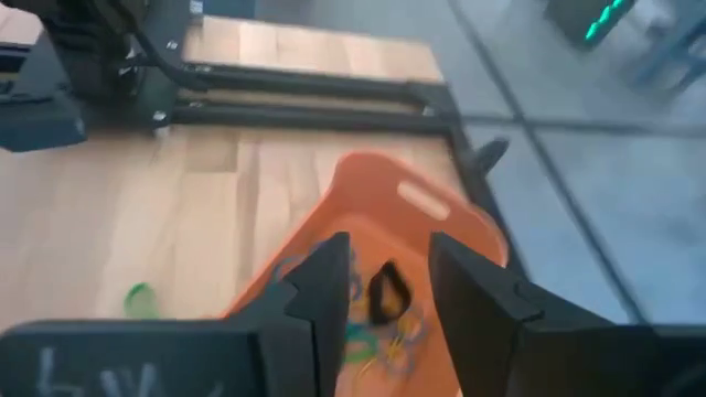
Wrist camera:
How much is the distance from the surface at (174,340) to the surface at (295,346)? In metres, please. 0.023 metres
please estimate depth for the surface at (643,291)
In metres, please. 1.430 metres
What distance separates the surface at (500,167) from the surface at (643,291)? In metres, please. 0.751 metres
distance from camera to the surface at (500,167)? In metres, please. 1.666 metres
